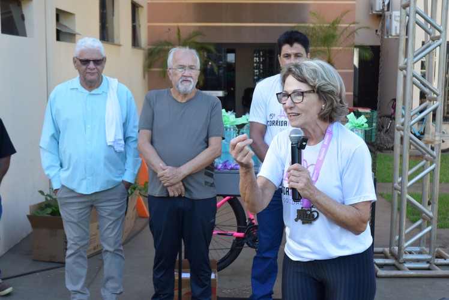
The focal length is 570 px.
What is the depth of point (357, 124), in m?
4.684
